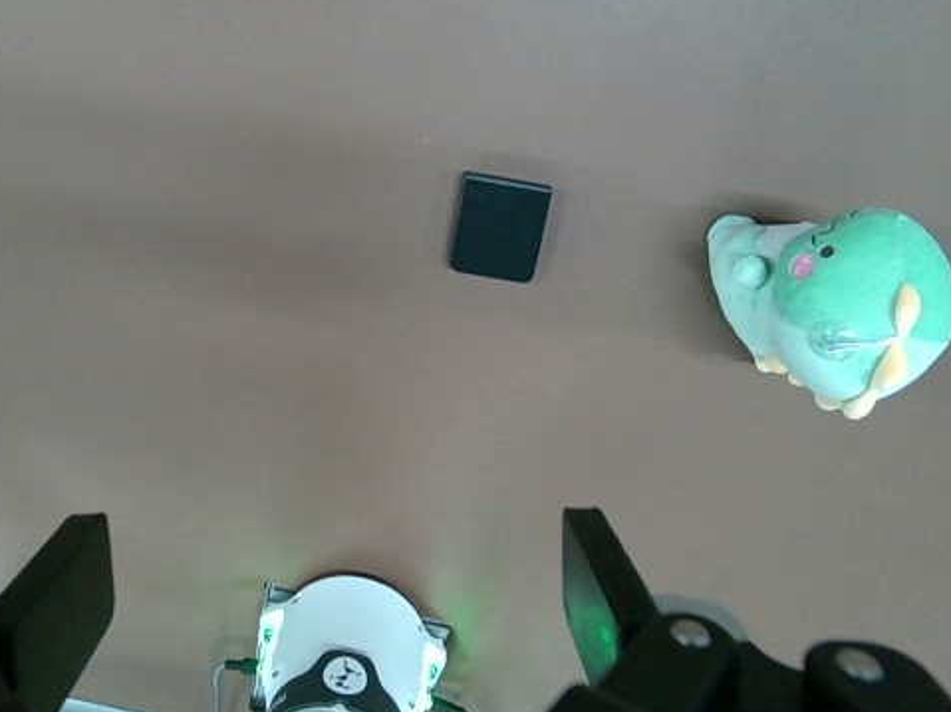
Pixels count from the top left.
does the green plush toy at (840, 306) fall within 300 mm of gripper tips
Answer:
No
